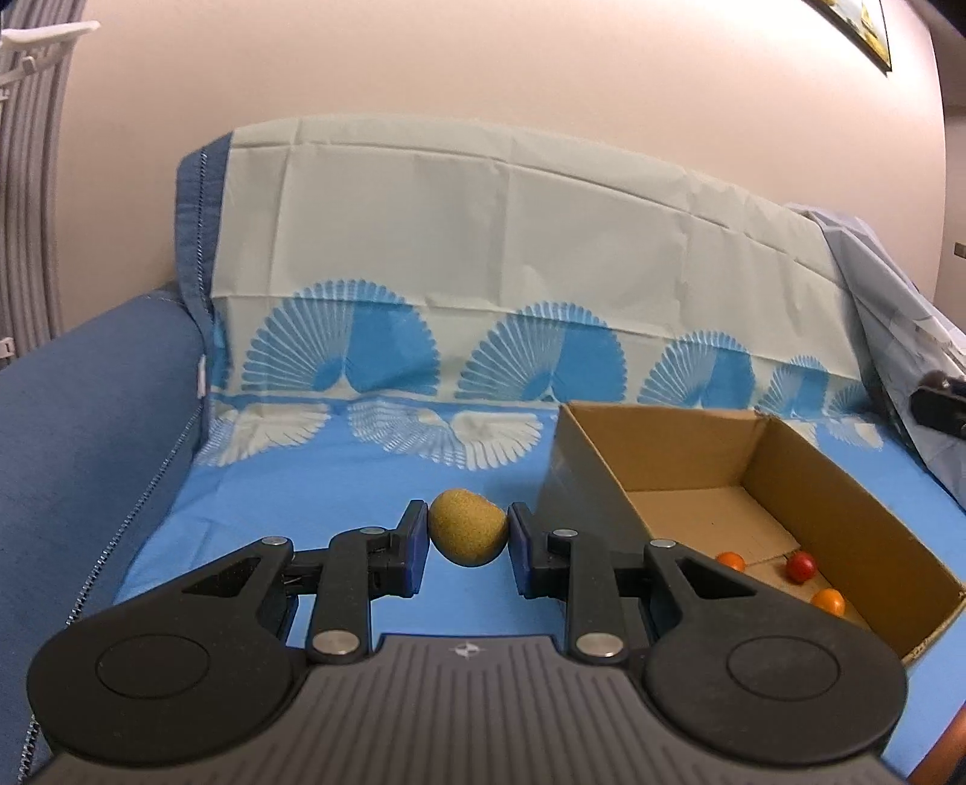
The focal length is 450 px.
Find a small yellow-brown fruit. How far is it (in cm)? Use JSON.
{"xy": [467, 527], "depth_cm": 13.2}
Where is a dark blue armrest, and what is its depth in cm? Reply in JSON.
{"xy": [85, 423], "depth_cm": 26.8}
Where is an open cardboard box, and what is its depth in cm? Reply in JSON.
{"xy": [846, 483], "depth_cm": 33.4}
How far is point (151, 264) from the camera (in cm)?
66.9
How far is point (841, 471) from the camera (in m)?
0.343
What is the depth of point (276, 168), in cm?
52.0
